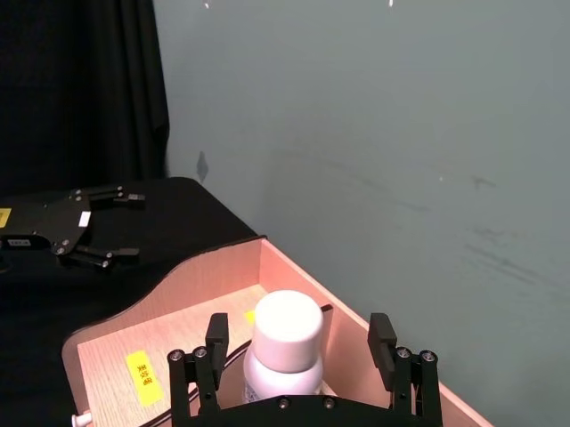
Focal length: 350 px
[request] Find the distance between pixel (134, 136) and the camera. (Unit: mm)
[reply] 932 millimetres.
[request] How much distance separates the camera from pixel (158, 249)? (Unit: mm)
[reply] 571 millimetres.
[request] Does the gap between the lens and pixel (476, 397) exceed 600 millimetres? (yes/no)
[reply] No.
